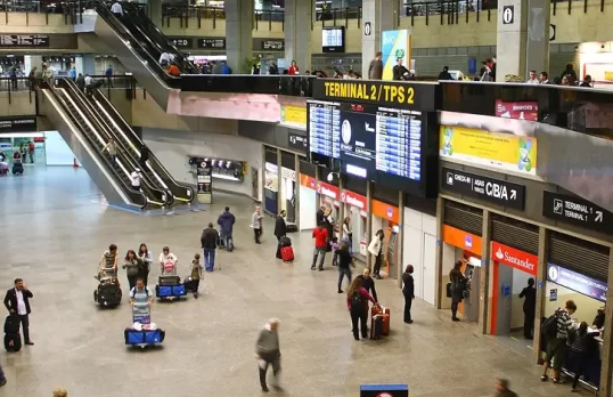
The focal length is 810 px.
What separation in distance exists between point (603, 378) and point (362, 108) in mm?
9315

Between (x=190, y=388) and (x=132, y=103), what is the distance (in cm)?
2586

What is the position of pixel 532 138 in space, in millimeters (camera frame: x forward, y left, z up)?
(14274, -4034, 1070)

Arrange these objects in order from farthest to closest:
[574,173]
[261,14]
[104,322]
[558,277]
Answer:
[261,14] > [104,322] > [558,277] > [574,173]

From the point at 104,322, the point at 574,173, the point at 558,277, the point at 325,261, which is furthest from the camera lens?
the point at 325,261

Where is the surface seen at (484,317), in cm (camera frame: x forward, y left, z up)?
(1620, -362, -242)

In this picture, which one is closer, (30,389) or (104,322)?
(30,389)

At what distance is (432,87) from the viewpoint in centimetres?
1709

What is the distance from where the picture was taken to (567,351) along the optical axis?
13485 millimetres

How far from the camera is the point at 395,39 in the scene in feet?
65.3

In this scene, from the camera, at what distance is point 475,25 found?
104 ft

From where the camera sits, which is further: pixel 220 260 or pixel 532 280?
pixel 220 260

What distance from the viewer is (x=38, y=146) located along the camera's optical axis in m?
48.0

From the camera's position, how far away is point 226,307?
1802cm

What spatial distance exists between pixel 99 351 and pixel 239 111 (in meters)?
15.6

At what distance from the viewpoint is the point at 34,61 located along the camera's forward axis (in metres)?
56.7

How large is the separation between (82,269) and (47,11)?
70.9 ft

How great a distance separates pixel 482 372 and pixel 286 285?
275 inches

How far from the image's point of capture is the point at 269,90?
27.2 meters

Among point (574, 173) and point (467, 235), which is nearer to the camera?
point (574, 173)

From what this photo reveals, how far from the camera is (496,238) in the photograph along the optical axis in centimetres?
1591

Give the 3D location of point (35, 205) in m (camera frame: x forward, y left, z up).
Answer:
(31.79, 10.39, -0.30)

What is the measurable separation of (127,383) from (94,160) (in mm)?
19701
